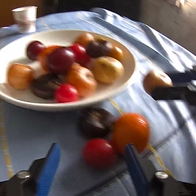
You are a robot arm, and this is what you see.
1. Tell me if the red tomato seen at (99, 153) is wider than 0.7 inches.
Yes.
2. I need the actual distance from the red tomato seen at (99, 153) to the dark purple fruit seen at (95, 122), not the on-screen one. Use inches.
1.5 inches.
